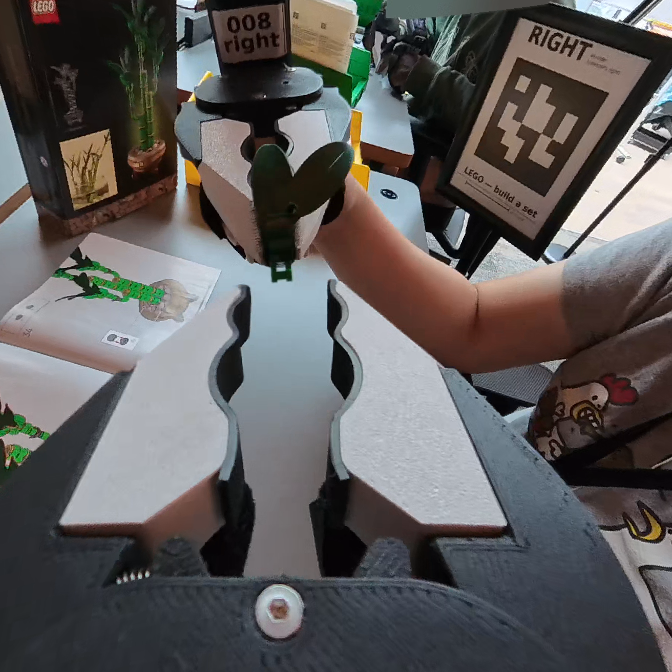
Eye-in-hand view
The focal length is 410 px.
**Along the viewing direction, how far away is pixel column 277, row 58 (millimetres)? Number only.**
239

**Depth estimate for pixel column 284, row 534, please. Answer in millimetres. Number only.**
347

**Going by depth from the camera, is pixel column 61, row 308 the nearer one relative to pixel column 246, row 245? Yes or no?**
no

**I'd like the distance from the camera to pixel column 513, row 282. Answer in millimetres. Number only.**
444

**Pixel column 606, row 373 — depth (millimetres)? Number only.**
406

